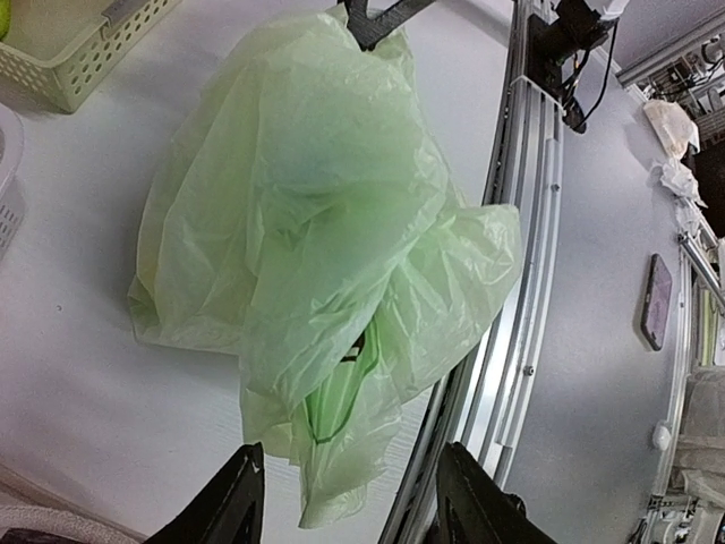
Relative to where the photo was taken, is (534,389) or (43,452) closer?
(43,452)

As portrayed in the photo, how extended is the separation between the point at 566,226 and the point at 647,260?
245 mm

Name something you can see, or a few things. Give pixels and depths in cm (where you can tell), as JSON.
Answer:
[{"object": "plastic bag", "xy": [329, 251]}, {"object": "white tabletop", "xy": [78, 375], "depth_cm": 24.1}]

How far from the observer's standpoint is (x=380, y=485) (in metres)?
0.31

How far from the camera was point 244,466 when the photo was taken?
3.14 inches

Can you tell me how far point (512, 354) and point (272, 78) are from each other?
14.29 inches

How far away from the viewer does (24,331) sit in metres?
0.23

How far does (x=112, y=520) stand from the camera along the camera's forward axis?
0.730 ft

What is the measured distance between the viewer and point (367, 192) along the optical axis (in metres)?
0.11

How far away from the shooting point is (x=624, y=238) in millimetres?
512

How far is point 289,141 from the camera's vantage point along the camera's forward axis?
11.1 cm

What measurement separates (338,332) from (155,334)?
0.22 metres

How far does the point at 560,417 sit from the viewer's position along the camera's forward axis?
0.39 metres

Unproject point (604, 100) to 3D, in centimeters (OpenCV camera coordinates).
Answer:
(49.1, -32.2, 59.4)

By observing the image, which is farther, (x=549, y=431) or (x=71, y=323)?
(x=549, y=431)

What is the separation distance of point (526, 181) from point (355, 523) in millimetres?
422

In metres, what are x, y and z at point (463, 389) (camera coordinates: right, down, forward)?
(0.108, 0.120, 0.351)

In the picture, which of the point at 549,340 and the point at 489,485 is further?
the point at 549,340
